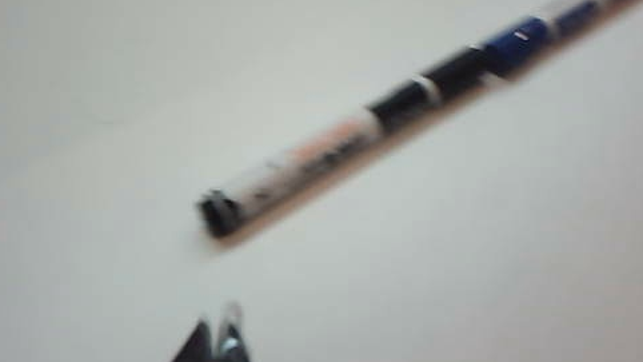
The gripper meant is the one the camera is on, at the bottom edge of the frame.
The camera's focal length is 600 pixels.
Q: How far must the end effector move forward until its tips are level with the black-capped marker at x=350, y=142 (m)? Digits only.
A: 0.137
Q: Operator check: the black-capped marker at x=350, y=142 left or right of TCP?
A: right
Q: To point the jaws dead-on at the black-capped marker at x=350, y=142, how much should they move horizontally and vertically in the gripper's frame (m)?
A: 0.038 to the right and 0.049 down
